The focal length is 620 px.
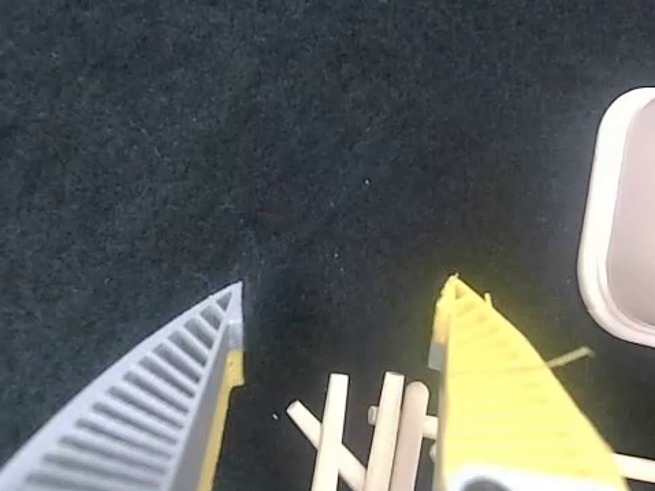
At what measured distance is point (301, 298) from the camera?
0.155 meters

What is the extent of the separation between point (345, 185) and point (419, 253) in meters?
0.026

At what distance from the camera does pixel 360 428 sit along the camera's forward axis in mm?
155

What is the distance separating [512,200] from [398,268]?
38 millimetres

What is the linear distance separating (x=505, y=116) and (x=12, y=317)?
0.441 ft

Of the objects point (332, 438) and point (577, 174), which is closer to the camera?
point (332, 438)

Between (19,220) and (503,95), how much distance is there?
0.129 metres

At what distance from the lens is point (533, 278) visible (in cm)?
16.9

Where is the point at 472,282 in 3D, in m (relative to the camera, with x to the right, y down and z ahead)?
(0.038, 0.010, 0.166)

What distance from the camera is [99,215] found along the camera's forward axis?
146mm

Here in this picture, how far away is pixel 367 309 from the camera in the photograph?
158mm

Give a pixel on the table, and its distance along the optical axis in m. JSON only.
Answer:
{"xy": [167, 73], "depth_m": 0.153}

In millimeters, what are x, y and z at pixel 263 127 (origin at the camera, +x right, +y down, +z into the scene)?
(-16, -30, 157)

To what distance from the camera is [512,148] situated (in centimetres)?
17.1

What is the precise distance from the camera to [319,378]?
0.506 feet

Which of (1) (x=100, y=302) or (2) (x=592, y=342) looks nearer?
(1) (x=100, y=302)

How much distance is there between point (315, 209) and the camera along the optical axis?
0.517 ft
